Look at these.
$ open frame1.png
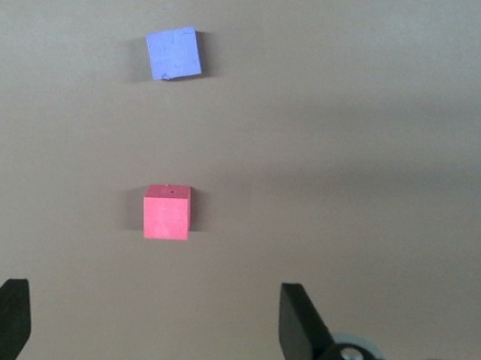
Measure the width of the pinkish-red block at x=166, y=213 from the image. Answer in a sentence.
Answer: The span of the pinkish-red block at x=166, y=213 from edge to edge is 66 millimeters.
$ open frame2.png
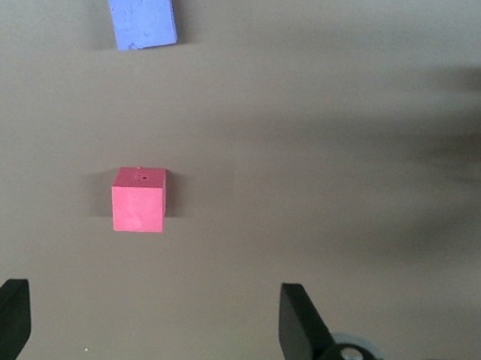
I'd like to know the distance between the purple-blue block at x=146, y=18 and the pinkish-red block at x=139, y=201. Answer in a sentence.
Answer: From the purple-blue block at x=146, y=18 to the pinkish-red block at x=139, y=201 it is 209 millimeters.
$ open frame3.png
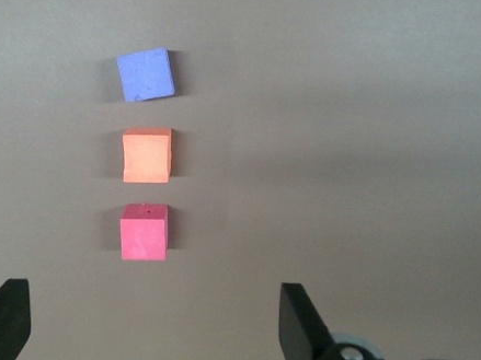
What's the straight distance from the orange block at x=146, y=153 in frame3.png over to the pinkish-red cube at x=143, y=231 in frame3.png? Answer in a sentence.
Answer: The distance from the orange block at x=146, y=153 in frame3.png to the pinkish-red cube at x=143, y=231 in frame3.png is 108 millimeters.
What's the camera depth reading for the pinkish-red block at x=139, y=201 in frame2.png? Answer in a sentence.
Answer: In camera coordinates, the pinkish-red block at x=139, y=201 in frame2.png has a depth of 503 millimeters.
